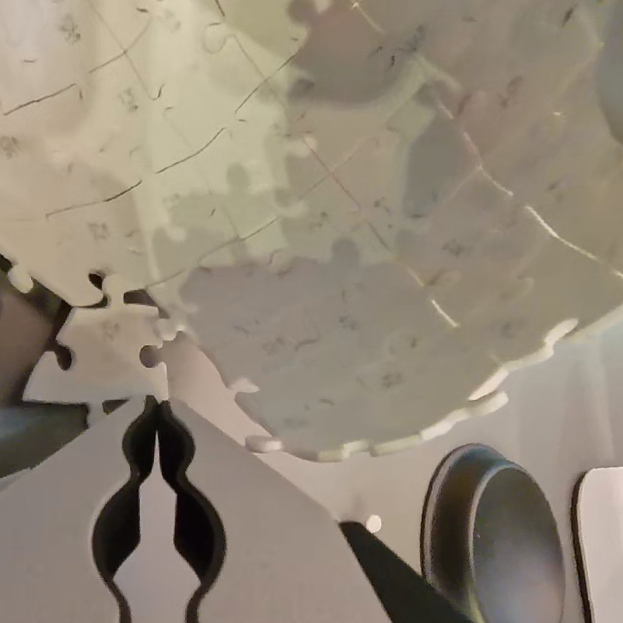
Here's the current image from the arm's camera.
<question>Seen from the camera, which is farther off, point (591, 298) or point (171, 371)?</question>
<answer>point (171, 371)</answer>
<question>Which one is more distant from the lens: point (608, 526) or point (372, 169)?</question>
<answer>point (608, 526)</answer>
<question>Estimate the true distance between point (171, 371) and point (331, 396).</question>
<answer>52 mm</answer>
<question>For this image, determine the depth of point (303, 364).</question>
<answer>133 mm</answer>
